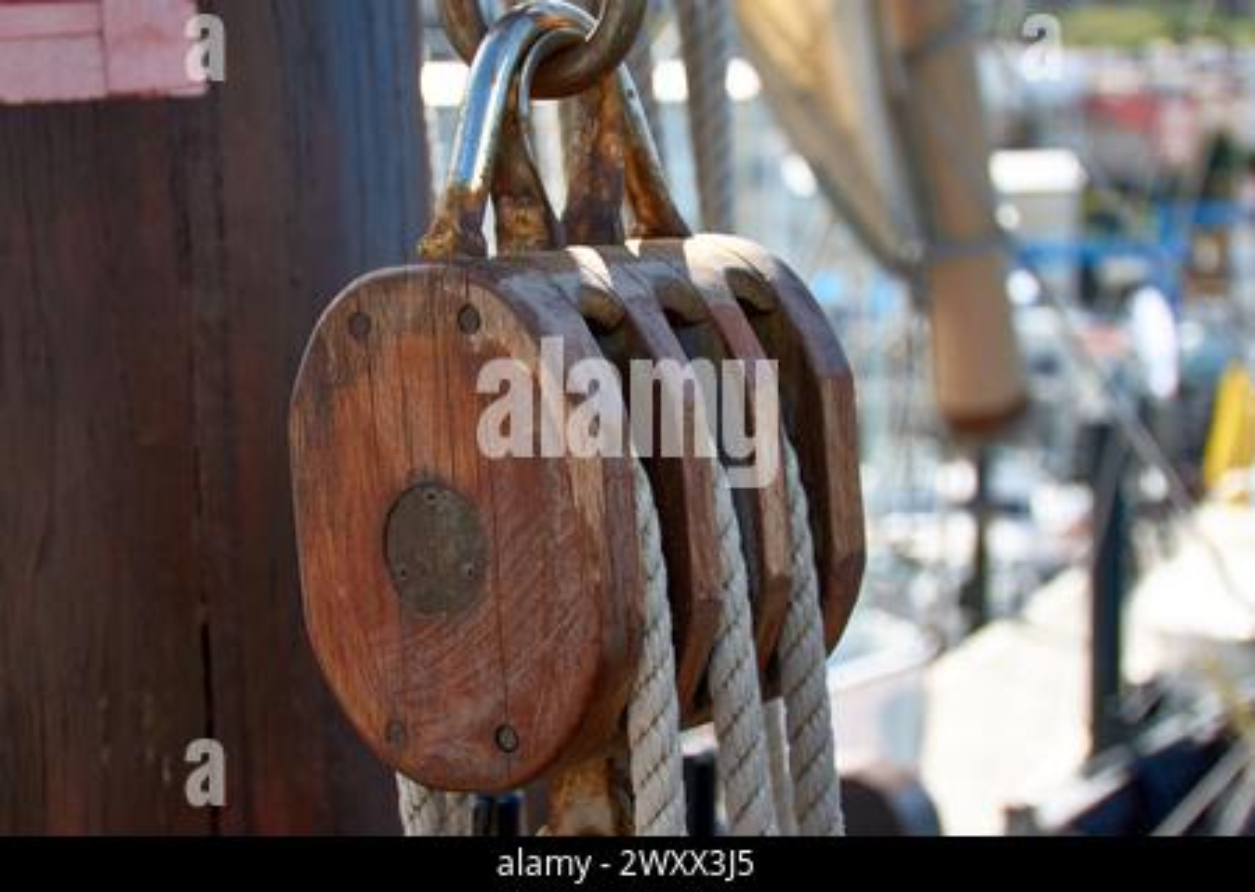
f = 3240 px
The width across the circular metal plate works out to 0.2 feet.
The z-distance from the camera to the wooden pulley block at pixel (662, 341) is 4.7 feet.
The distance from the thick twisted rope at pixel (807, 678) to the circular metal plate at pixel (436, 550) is 0.6 feet.
